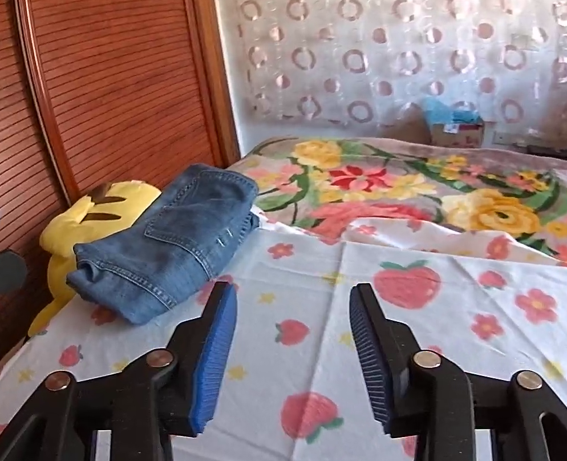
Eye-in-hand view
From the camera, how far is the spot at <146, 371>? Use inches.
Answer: 3.1 inches from the camera.
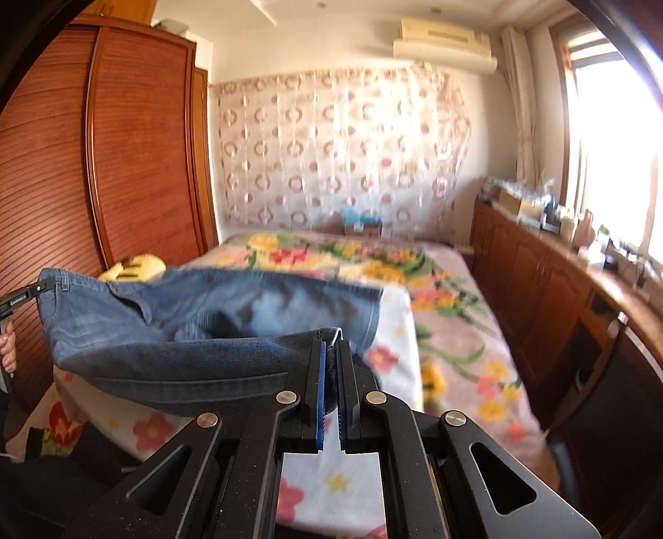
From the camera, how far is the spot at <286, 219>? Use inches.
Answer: 89.6 inches from the camera.
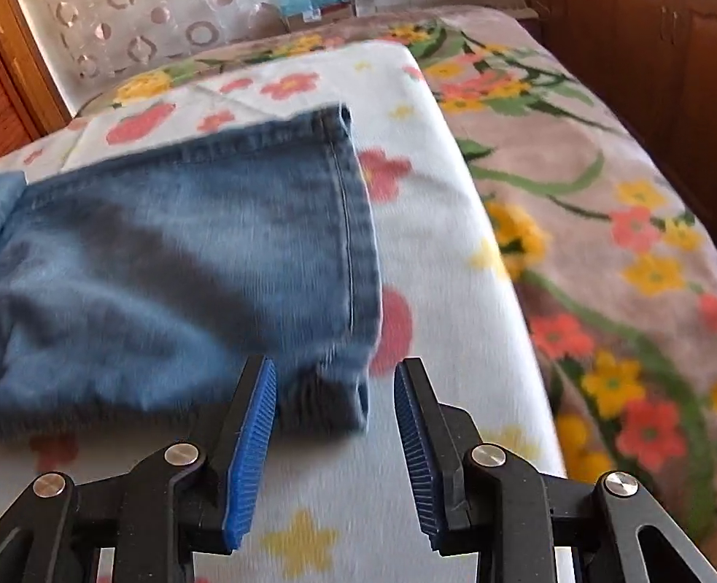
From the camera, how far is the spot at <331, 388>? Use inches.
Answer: 7.1 inches from the camera.
